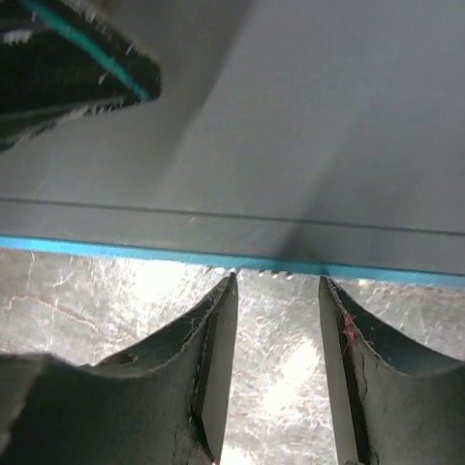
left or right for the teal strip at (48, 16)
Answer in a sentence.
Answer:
Measured against the claw, the teal strip at (48, 16) lies left.
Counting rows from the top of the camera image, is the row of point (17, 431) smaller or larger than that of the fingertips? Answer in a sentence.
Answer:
The row number is larger for point (17, 431).
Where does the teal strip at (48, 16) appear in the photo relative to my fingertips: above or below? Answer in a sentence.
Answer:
The teal strip at (48, 16) appears above the fingertips in the photo.
